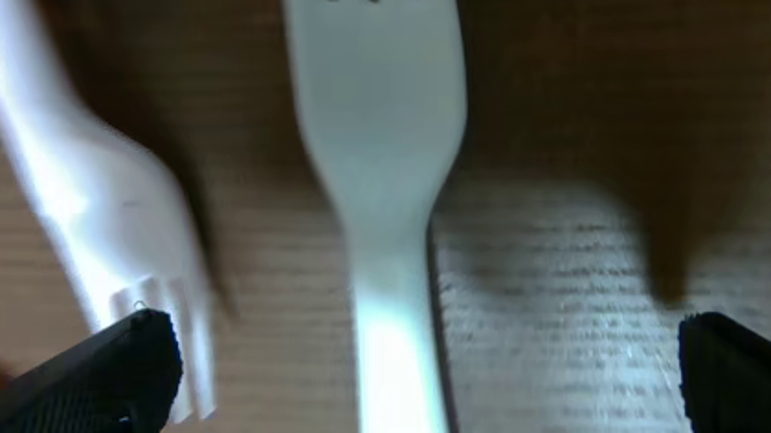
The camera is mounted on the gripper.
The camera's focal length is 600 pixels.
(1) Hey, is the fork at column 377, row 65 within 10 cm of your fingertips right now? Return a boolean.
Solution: True
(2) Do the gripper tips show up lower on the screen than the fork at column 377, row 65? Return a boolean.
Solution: True.
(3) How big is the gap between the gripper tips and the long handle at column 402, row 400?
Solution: 21 mm.
